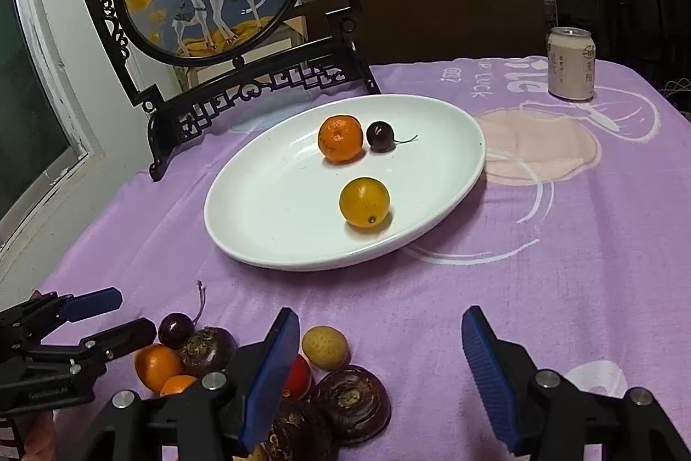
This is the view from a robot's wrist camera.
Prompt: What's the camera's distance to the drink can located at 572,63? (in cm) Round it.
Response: 33 cm

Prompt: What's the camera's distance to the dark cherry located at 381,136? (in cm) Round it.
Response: 32 cm

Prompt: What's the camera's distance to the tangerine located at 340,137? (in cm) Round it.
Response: 31 cm

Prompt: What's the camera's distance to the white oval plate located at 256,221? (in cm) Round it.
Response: 29 cm

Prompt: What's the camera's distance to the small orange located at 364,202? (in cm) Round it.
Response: 23 cm

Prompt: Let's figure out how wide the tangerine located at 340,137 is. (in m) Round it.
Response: 0.05 m

